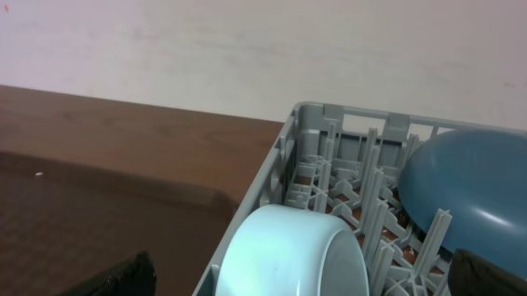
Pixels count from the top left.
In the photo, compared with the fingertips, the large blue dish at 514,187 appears higher.
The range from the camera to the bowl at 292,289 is 6 inches.
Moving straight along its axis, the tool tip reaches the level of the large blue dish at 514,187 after 7 inches.
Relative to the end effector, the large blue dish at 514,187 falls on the right.
